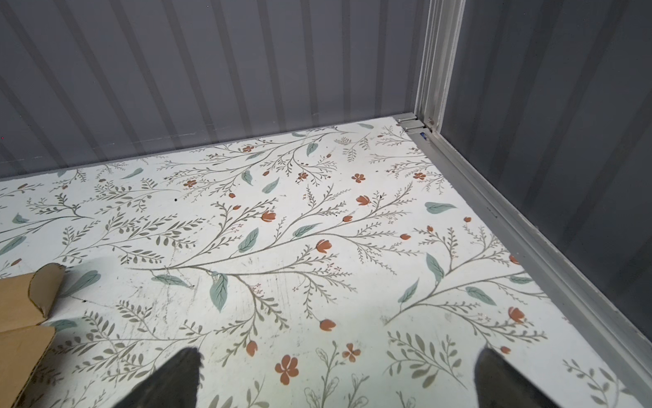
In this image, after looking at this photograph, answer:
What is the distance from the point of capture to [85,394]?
19.6 cm

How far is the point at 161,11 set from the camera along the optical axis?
354 mm

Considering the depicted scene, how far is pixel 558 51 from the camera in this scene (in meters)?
0.26

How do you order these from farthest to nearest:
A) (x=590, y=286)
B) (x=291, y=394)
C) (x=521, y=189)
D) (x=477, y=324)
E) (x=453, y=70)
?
(x=453, y=70) → (x=521, y=189) → (x=590, y=286) → (x=477, y=324) → (x=291, y=394)

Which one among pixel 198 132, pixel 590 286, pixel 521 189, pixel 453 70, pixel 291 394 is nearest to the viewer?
pixel 291 394

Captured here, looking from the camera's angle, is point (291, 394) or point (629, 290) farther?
point (629, 290)

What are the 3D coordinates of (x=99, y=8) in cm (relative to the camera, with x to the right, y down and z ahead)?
(-26.8, -21.8, 34.3)

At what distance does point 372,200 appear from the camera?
1.021 ft

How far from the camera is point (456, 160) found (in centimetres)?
39.0

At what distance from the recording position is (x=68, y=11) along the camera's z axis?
340mm

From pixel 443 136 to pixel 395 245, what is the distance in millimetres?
285

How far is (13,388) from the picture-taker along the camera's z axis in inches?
6.99

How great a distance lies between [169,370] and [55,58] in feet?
1.52

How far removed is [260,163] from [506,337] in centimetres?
31.9

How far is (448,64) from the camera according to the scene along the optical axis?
42.5cm

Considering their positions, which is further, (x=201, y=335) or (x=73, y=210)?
(x=73, y=210)

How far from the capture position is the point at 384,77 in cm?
45.9

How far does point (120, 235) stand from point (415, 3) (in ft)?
1.55

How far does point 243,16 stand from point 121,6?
0.460 ft

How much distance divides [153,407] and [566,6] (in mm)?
381

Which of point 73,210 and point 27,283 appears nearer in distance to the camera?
point 27,283

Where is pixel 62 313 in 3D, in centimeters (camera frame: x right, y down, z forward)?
(-22.1, 8.6, 24.3)

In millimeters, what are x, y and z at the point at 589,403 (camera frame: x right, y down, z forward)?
(161, 114, 163)
